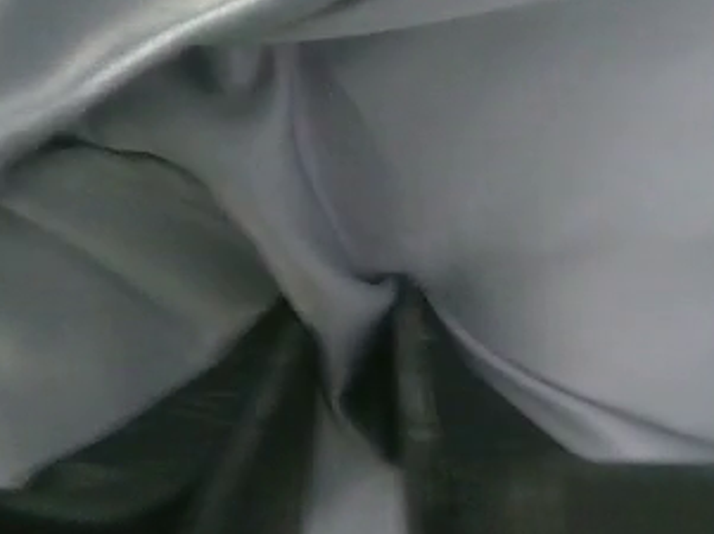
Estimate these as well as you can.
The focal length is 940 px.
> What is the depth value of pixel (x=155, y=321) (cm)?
Estimated at 13.9 cm.
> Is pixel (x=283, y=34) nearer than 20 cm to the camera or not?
Yes.
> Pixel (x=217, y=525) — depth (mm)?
Roughly 74 mm.
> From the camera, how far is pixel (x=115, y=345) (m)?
The depth is 0.141 m.
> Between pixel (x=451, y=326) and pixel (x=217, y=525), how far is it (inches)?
Close to 2.7 in.
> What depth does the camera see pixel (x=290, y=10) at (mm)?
109 mm, roughly.
